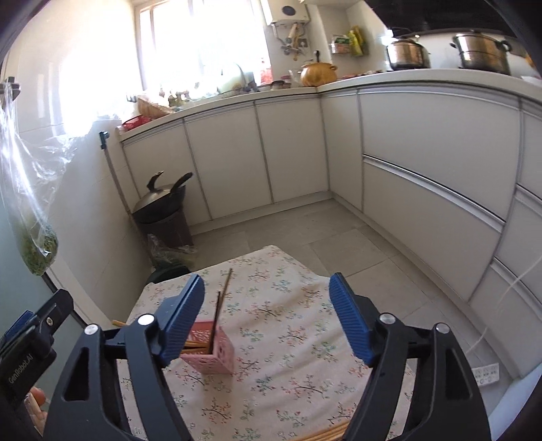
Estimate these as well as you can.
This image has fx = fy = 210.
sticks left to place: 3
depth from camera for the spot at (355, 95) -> 74.6 cm
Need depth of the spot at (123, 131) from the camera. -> 91.2 cm
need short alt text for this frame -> A gripper reaches over a floral cloth with a pink container on it, in a kitchen with pale cabinets and pots on the counter.
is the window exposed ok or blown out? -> The window is blown out to nearly pure white.
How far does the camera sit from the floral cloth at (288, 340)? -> 36.1 cm
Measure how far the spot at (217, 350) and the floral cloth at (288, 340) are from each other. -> 14.9 cm
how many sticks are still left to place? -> There are 3 sticks left to place.
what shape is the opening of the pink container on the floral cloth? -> The pink container has a roughly rectangular opening.
